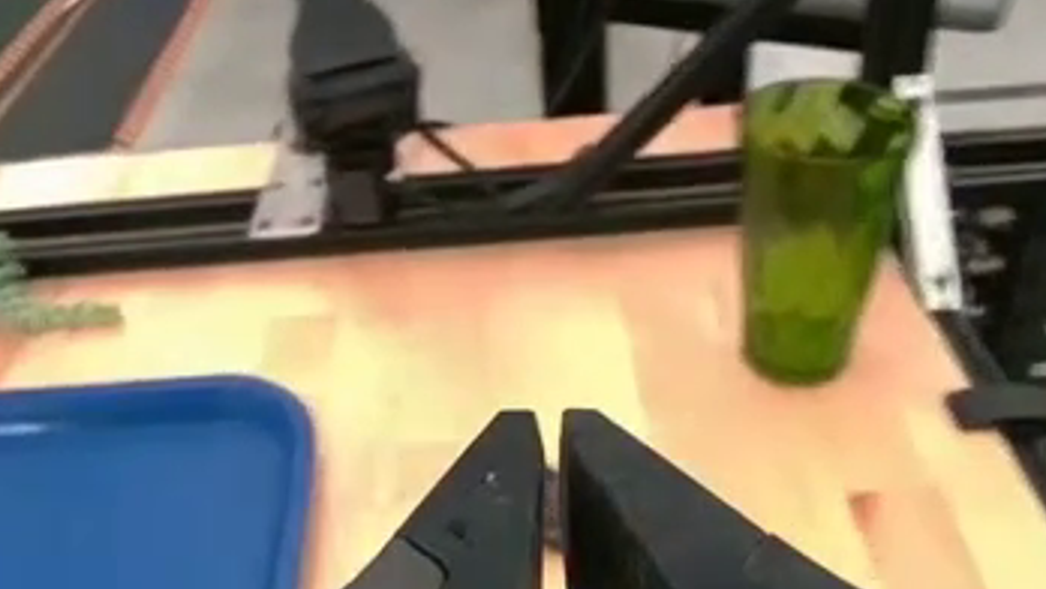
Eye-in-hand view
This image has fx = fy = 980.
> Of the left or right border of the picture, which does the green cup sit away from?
left
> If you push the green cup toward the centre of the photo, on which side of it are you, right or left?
right
